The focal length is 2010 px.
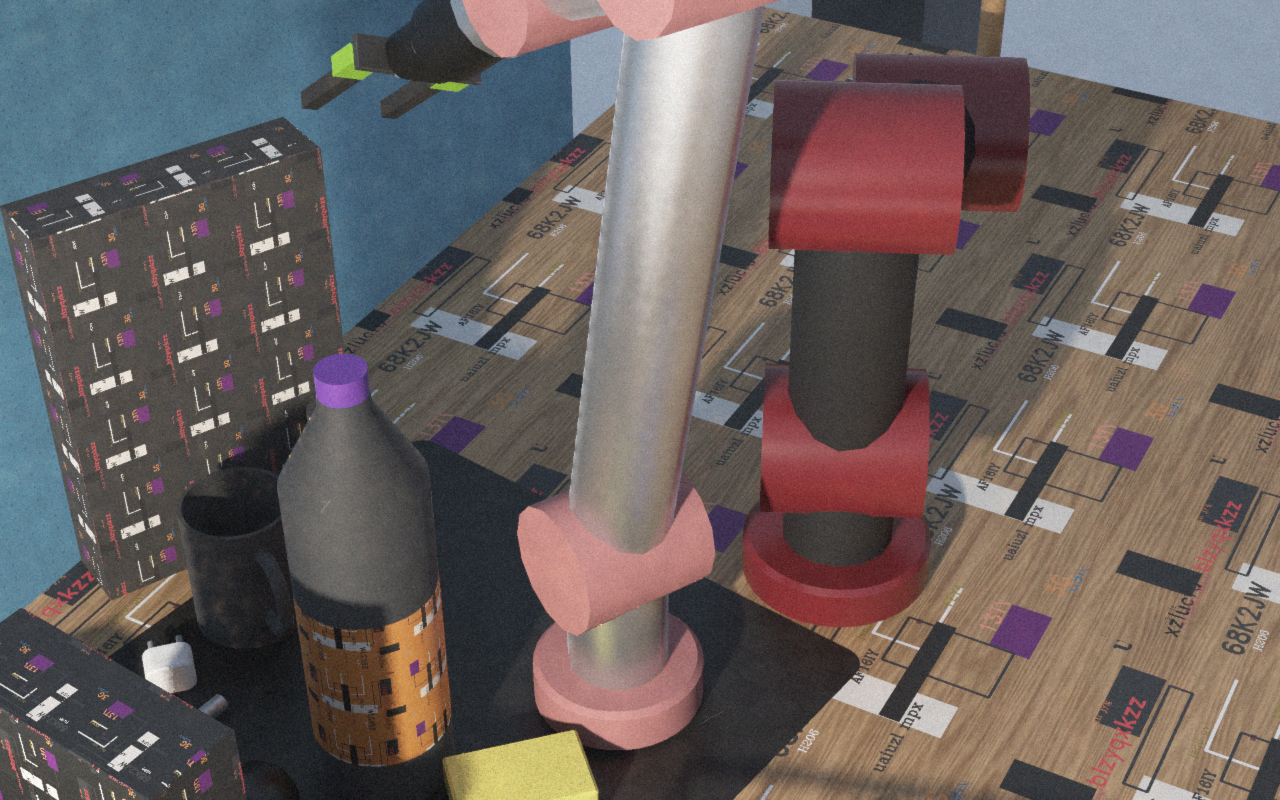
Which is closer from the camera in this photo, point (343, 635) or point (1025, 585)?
point (343, 635)

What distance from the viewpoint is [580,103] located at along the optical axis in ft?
11.237

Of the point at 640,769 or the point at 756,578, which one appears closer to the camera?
the point at 640,769

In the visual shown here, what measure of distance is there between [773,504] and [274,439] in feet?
1.197

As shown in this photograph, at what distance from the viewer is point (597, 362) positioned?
3.703ft

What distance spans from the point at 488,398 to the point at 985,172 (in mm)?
502

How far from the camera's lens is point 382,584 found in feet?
3.805

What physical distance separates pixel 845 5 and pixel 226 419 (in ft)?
4.559

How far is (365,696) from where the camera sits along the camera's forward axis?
120.8cm

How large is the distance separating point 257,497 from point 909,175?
1.733 feet

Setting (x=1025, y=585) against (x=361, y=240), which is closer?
(x=1025, y=585)

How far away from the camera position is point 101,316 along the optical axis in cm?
130.6

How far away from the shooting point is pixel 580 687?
1.305 meters

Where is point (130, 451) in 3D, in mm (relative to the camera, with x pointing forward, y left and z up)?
(1373, 348, -35)

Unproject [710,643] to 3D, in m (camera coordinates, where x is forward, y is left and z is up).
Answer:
(1.388, -0.049, -0.168)

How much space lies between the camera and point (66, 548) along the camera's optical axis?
5.908ft

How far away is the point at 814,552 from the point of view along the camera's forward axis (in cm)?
139.6
